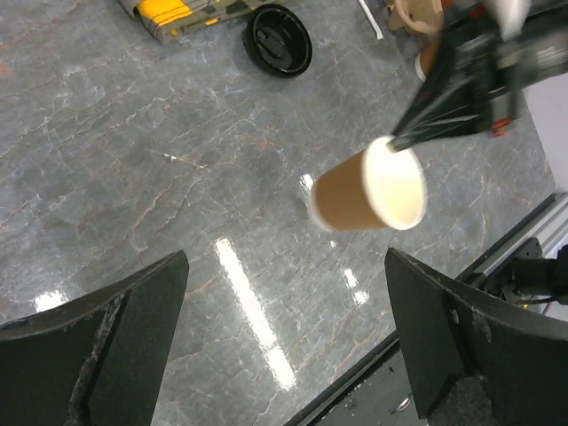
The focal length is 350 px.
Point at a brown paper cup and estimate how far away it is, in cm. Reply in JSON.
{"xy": [375, 190], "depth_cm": 29.9}
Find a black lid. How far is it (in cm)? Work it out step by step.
Position in the image: (277, 37)
Endpoints: (248, 25), (311, 57)
Span in the image = sqrt((311 - 248)^2 + (57 - 25)^2) = 71 px
Physical span: about 8.6 cm
Depth = focal length * physical span / span in the image = 350 * 8.6 / 71 = 42.4 cm
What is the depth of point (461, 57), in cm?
23.7
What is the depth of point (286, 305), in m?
0.404
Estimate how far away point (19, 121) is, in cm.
30.4
